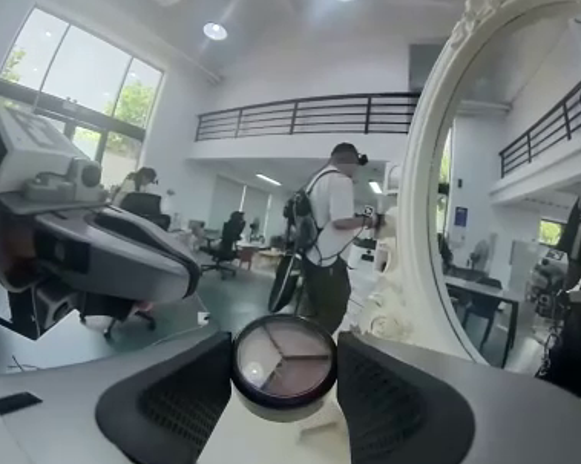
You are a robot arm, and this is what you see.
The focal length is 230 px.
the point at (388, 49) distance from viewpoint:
354.9 centimeters
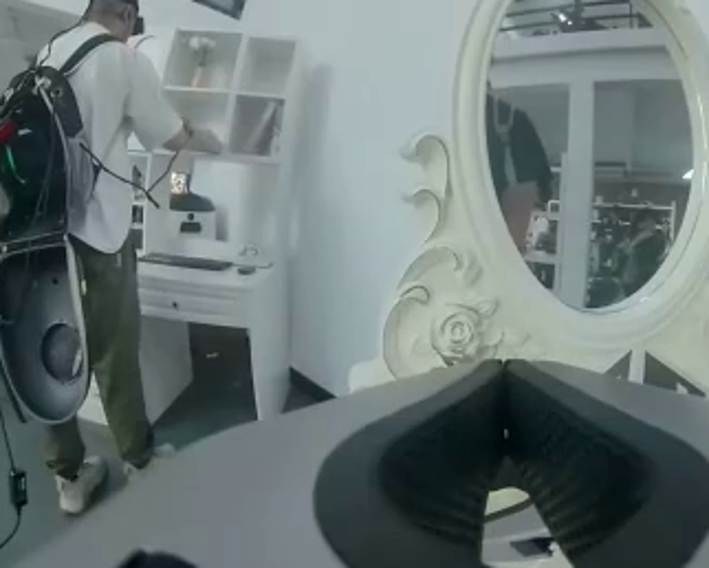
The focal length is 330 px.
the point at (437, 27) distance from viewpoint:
121.9 centimeters
